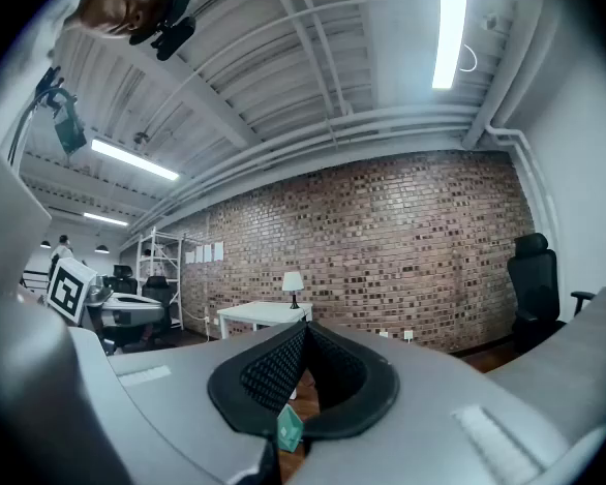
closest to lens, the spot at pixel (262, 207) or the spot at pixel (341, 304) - the spot at pixel (341, 304)
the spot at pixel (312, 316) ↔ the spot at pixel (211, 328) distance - 1.81 m
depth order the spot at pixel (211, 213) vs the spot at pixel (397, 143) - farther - the spot at pixel (211, 213)
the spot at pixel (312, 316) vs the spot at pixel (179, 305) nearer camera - the spot at pixel (312, 316)
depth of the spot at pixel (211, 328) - 2.18 m
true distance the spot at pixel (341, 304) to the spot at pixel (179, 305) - 3.10 m
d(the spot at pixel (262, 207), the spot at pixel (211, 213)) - 1.15 m
